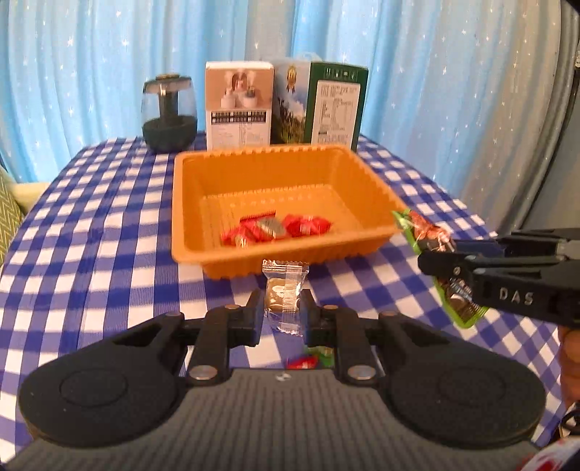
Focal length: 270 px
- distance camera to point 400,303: 11.0 in.
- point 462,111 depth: 29.8 in.
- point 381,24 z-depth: 25.0 in.
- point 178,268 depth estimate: 11.5 in.
